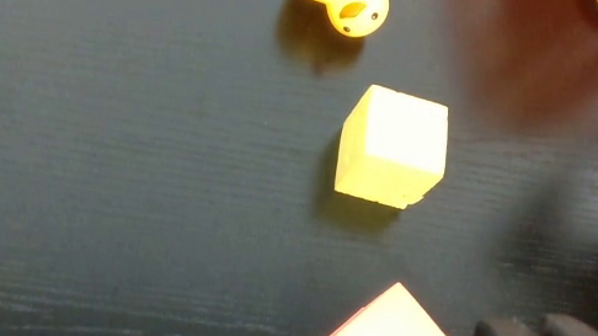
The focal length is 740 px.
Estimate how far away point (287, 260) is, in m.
0.322
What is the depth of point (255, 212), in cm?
32.9
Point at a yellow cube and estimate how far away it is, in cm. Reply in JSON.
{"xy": [394, 138], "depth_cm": 31.9}
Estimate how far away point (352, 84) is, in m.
0.377
